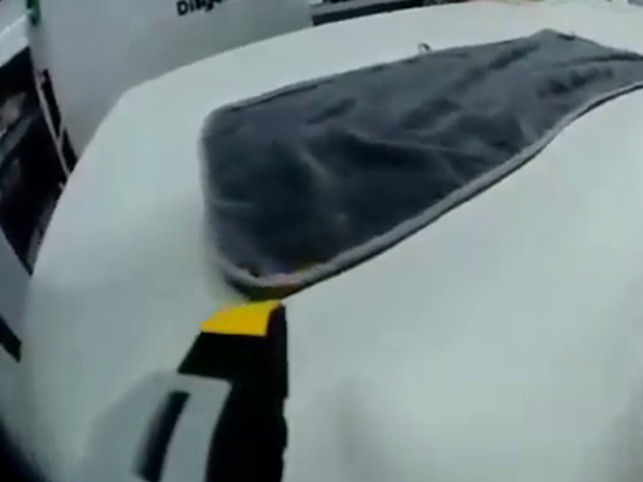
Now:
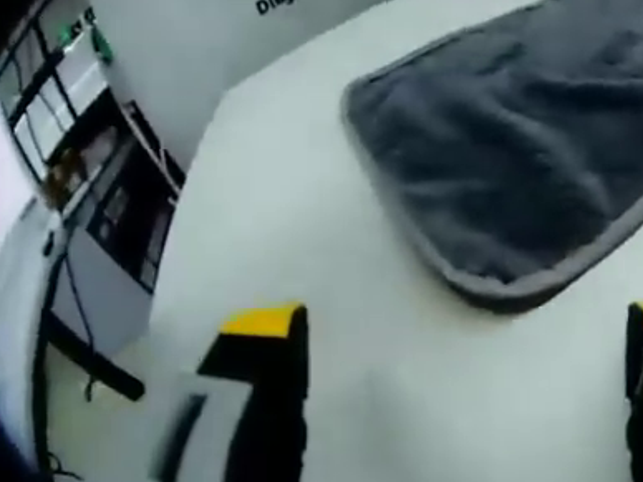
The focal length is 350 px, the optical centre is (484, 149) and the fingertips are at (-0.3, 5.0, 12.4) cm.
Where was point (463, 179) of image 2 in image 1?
[256, 204]
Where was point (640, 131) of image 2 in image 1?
[403, 186]
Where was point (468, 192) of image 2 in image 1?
[254, 214]
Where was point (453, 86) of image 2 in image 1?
[283, 129]
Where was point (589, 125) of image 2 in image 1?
[364, 176]
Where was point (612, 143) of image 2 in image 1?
[374, 193]
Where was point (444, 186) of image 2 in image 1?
[242, 206]
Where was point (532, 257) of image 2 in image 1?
[281, 265]
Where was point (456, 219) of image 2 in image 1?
[239, 231]
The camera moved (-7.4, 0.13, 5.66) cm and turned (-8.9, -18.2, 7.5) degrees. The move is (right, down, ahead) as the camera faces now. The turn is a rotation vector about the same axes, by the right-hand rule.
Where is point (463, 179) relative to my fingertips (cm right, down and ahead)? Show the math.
In image 1: (256, 204)
Lens distortion: too large to triangulate
Estimated depth ≈ 21.0 cm
Right of the camera = (x − centre x) × depth ÷ focal length = (463 − 484) × 21.0 ÷ 350 = -1.3 cm
Down from the camera = (y − centre y) × depth ÷ focal length = (179 − 149) × 21.0 ÷ 350 = 1.8 cm
Offset = (right, down, depth) − fingertips = (-1.3, 1.8, 21.0) − (-0.3, 5.0, 12.4) = (-1.0, -3.2, 8.6) cm
Between the fingers? no
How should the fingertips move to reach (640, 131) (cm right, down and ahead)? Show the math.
In image 1: (403, 186)
Lens distortion: too large to triangulate
Estimated depth ≈ 20.0 cm
Right of the camera ≈ 9.6 cm
Down from the camera ≈ -1.1 cm
Offset = (right, down, depth) − fingertips = (9.6, -1.1, 20.0) − (-0.3, 5.0, 12.4) = (9.9, -6.1, 7.6) cm
Between the fingers? no
